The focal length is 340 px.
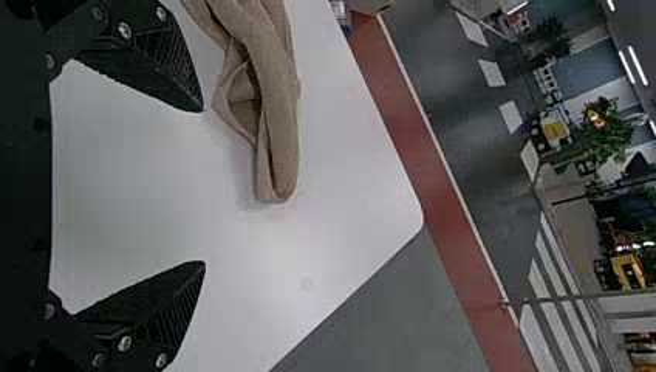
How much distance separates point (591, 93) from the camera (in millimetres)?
11354

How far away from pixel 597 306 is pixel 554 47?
933.9cm

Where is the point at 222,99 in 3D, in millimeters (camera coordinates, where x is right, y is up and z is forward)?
(-112, 86, 339)

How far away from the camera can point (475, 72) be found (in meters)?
5.558

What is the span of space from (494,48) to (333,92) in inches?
357.84

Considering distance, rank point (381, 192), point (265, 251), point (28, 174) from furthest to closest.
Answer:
point (381, 192)
point (265, 251)
point (28, 174)

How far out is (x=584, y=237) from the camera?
25.502 ft

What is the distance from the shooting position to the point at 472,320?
2443mm

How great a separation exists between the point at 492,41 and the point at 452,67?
4924mm

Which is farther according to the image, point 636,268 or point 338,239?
point 636,268

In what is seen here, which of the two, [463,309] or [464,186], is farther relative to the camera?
[464,186]

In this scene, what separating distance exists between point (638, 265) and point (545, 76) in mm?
7515

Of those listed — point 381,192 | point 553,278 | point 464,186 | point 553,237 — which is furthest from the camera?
point 553,237

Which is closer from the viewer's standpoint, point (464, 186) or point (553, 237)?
point (464, 186)

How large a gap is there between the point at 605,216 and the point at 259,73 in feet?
41.502

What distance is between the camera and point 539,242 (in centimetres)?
479.3

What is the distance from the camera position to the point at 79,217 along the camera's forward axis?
0.776 feet

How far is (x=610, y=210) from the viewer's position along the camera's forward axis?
981.6cm

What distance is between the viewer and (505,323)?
289.9 centimetres

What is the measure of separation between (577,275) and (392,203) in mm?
7046

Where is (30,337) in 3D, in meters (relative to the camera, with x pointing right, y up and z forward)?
(-0.094, -0.047, 0.104)

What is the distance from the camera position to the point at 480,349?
2384 mm

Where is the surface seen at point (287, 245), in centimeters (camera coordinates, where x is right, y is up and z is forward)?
(-4.9, -6.5, 36.1)
